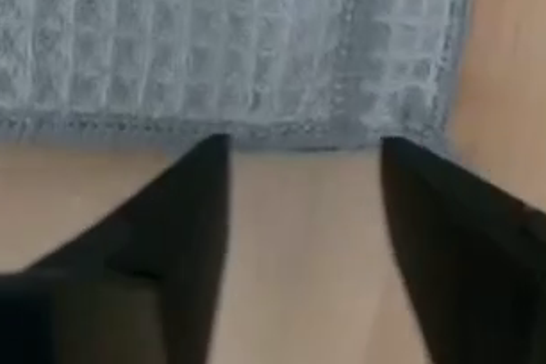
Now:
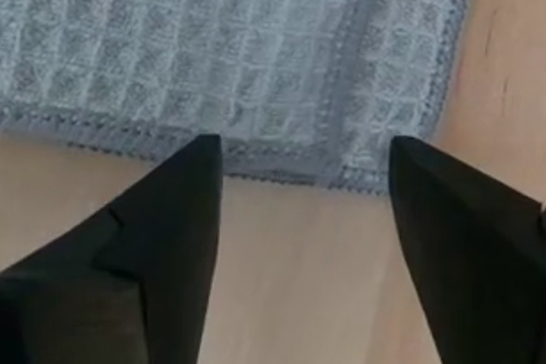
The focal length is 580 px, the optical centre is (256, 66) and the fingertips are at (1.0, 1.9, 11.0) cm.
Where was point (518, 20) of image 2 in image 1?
out of view
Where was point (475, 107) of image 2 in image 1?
[489, 54]
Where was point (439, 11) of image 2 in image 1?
out of view
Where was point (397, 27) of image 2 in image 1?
out of view
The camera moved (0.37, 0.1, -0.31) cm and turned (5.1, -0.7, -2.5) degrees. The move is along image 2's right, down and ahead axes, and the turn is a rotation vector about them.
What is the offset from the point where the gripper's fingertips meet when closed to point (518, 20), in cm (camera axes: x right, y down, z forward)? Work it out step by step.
In image 1: out of view, so can't triangulate
Estimated depth: about 13.5 cm
Right of the camera = (x - centre x) * depth / focal length = (518 - 256) * 13.5 / 580 = 6.1 cm
Down from the camera = (y - centre y) * depth / focal length = (20 - 66) * 13.5 / 580 = -1.1 cm
Offset = (right, down, depth) - fingertips = (6.1, -1.1, 13.5) - (1.0, 1.9, 11.0) = (5.1, -3.0, 2.5) cm
Between the fingers? no
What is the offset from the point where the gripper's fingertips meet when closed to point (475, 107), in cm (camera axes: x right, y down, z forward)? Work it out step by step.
In image 1: (489, 54)
Lens distortion: small
Without the rotation = (489, 54) rotated by (-5.1, 0.7, 2.5) degrees = (497, 116)
Shift in x = 497 - 475 = 22 px
Pixels from centre = 497 - 256 = 241 px
Depth = (focal length * move right - pixels from centre * move ahead) / shift = (580 * 0.37 - 241 * (-0.31)) / 22 = (214.6 - (-74.71)) / 22 = 289.31 / 22 = 13.2 cm
Right of the camera = (x - centre x) * depth / focal length = (475 - 256) * 13.2 / 580 = 5.0 cm
Down from the camera = (y - centre y) * depth / focal length = (107 - 66) * 13.2 / 580 = 0.9 cm
Offset = (right, down, depth) - fingertips = (5.0, 0.9, 13.2) - (1.0, 1.9, 11.0) = (4.0, -1.0, 2.2) cm
Between the fingers? no
